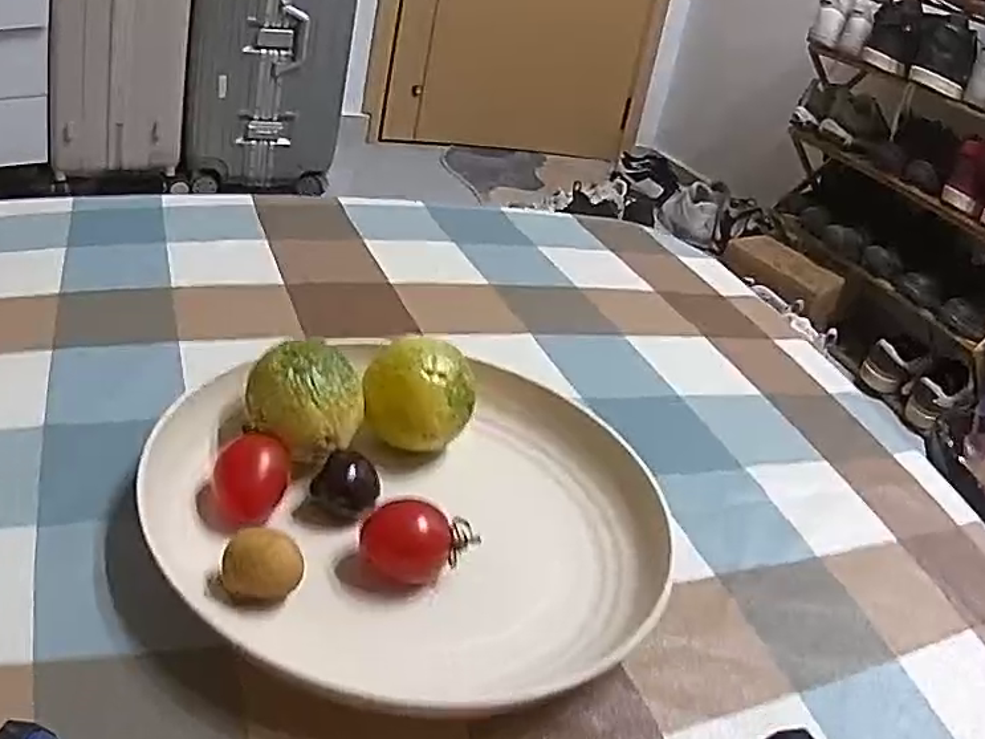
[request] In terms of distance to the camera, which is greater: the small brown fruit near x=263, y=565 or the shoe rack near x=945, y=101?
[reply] shoe rack
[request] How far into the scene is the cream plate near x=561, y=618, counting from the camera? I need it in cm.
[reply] 31.8
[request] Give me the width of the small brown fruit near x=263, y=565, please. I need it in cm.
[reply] 3.0
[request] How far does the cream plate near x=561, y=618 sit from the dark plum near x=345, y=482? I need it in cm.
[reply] 10.3
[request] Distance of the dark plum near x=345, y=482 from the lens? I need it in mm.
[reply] 332
